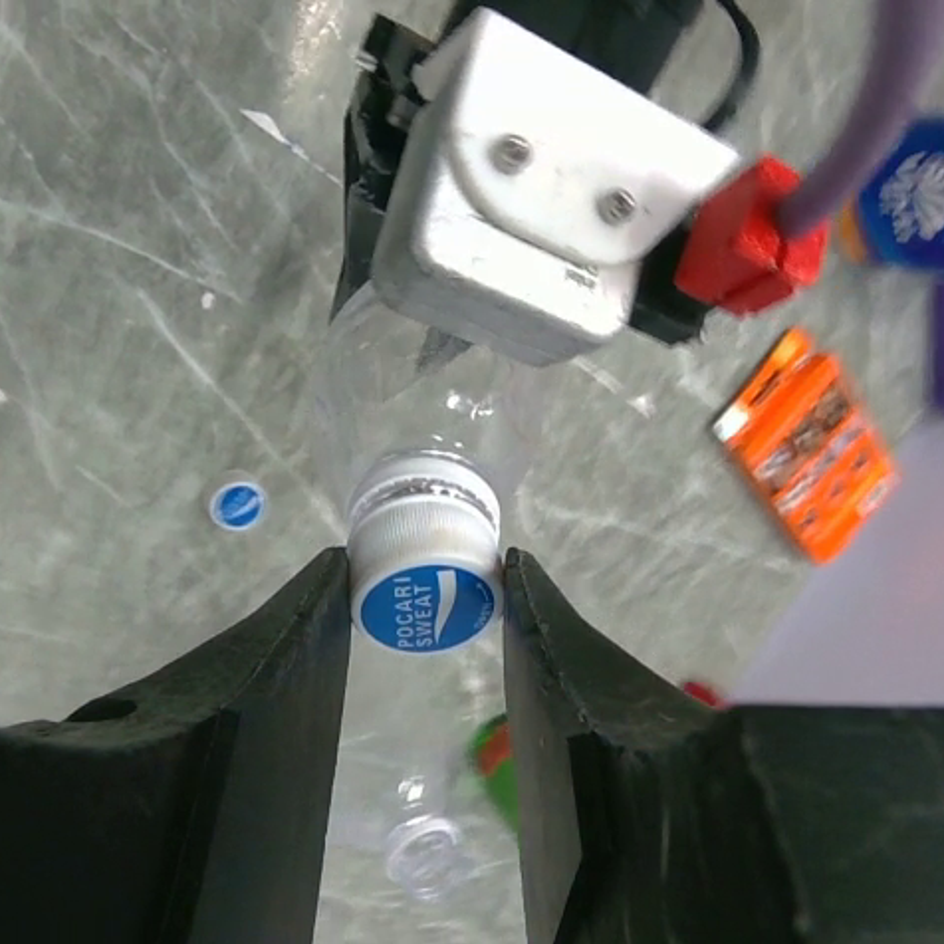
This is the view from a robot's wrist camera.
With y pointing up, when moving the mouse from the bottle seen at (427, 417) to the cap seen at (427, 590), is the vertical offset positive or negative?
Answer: negative
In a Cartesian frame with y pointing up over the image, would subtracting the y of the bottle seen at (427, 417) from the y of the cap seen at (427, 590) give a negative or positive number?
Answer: negative
